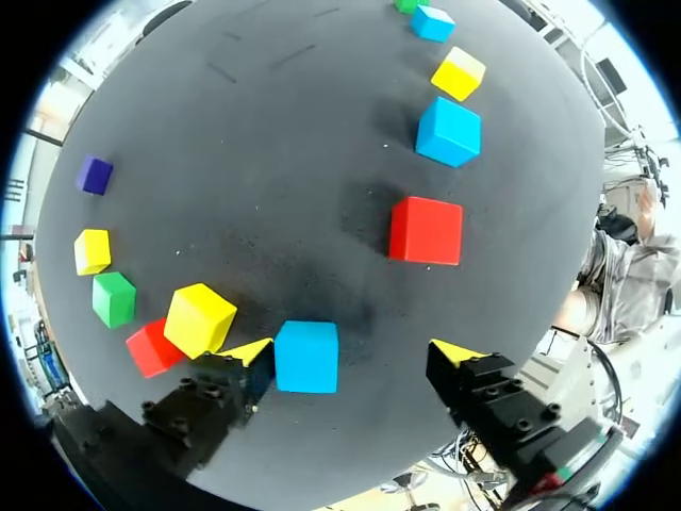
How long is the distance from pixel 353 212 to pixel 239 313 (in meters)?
0.090

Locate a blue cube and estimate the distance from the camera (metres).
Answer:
[306,357], 0.096 metres

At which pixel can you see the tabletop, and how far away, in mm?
[267, 160], 119 mm

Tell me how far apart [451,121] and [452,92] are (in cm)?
6.4

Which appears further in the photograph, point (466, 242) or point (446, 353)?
point (466, 242)

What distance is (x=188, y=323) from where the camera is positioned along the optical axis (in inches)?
3.49

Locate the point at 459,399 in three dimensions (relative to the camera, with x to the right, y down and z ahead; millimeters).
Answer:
(44, 57, 71)

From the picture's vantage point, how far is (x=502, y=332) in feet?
0.460

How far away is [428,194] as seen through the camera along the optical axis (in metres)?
0.129

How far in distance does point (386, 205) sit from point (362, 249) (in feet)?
0.097

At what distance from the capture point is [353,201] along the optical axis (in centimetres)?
12.5

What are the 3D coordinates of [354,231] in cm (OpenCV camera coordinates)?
(0.2, -1.6, 12.6)

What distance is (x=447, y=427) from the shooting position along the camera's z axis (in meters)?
0.139

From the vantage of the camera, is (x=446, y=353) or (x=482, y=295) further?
(x=482, y=295)

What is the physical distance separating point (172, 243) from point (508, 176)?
9.82 inches

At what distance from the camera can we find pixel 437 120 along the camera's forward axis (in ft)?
0.320

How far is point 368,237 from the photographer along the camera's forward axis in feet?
0.415

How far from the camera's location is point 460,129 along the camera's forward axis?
0.099 meters
